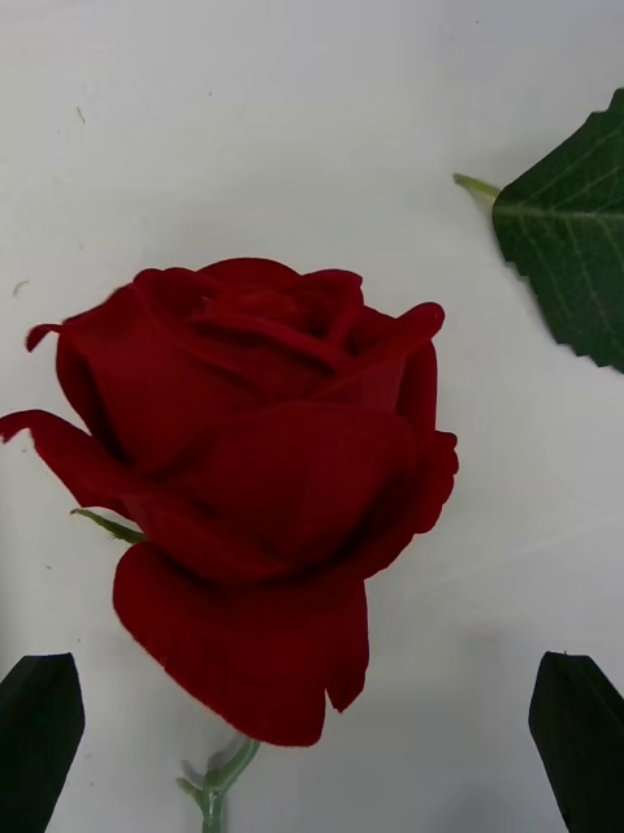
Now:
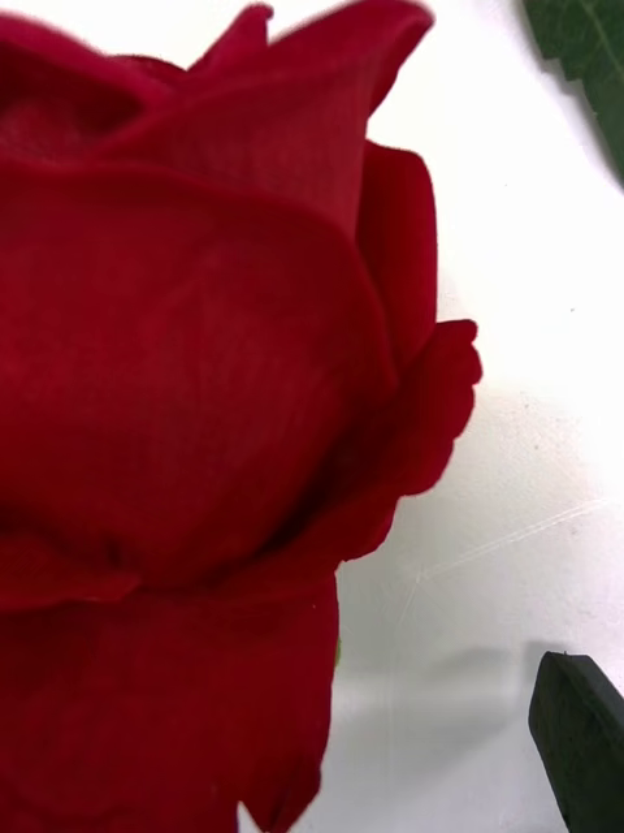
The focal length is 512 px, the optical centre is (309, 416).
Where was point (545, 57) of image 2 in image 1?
[506, 260]
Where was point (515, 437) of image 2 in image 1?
[477, 501]
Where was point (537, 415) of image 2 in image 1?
[493, 487]
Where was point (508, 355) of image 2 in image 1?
[475, 445]
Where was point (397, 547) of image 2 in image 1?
[392, 572]
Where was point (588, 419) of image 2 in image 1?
[527, 491]
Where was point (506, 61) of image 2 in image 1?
[482, 259]
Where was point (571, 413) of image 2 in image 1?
[515, 486]
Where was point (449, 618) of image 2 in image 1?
[425, 627]
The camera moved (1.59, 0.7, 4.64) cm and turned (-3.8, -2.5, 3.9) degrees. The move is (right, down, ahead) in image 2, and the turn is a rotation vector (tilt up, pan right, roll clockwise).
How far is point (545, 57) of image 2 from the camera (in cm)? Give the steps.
In image 1: (506, 260)
Lens distortion: small
With the camera's turn undone = (506, 260) rotated by (3.8, 2.5, -3.9) degrees = (524, 204)
Shift in y = 204 - 57 = 147 px
Pixels from centre = 204 - 416 = -212 px
Depth = (focal length · move down - pixels from centre · move ahead) / shift = (512 · 0.7 - (-212) · 4.64) / 147 = (358.4 - (-983.68)) / 147 = 1342.08 / 147 = 9.1 cm
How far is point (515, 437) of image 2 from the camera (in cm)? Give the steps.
In image 1: (477, 501)
Lens distortion: small
With the camera's turn undone = (477, 501) rotated by (3.8, 2.5, -3.9) degrees = (505, 455)
Shift in y = 455 - 437 = 18 px
Pixels from centre = 455 - 416 = 39 px
Depth = (focal length · move down - pixels from centre · move ahead) / shift = (512 · 0.7 - 39 · 4.64) / 18 = (358.4 - 180.96) / 18 = 177.44 / 18 = 9.9 cm
